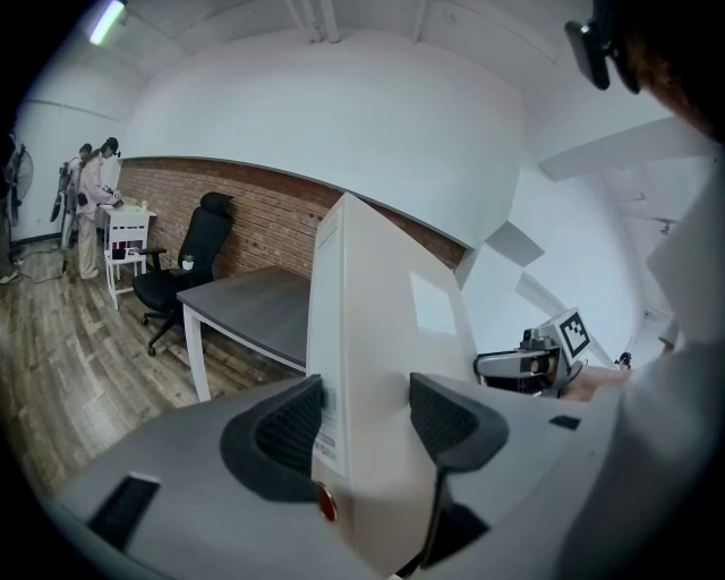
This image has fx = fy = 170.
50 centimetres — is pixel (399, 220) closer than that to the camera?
no
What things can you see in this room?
A pale box-like object between black gripper fingers, a grey-topped table, a black office chair, a small potted plant, a white chair, a brick-patterned wall panel and some people.
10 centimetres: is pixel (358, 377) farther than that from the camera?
no
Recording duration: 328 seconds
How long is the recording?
328 seconds
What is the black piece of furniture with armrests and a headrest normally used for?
Sitting at a desk
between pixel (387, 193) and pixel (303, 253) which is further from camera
pixel (303, 253)
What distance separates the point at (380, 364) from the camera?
9.6 centimetres
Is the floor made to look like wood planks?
Yes, it is.
